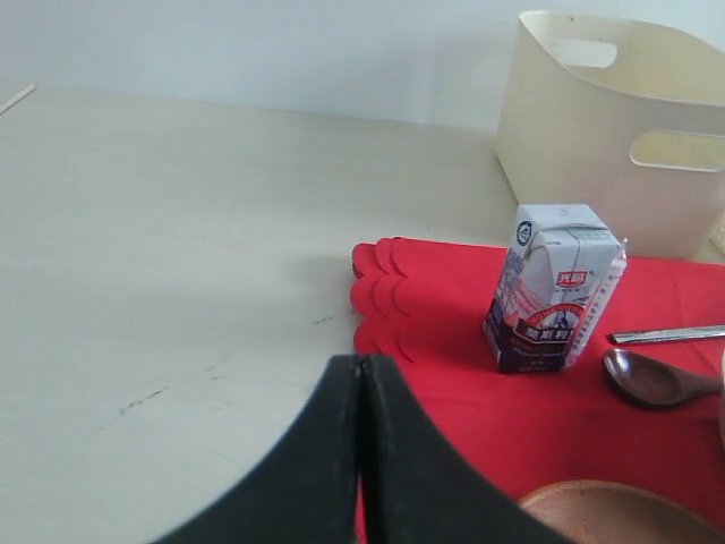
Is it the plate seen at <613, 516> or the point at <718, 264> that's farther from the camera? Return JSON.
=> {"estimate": "point at <718, 264>"}
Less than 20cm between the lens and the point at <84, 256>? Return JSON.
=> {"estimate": false}
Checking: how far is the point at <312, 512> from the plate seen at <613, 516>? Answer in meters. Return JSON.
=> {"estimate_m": 0.27}
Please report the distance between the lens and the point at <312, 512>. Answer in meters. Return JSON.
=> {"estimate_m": 0.06}
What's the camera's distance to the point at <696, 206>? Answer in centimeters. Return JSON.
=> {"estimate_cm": 44}
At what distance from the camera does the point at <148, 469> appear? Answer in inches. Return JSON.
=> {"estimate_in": 11}
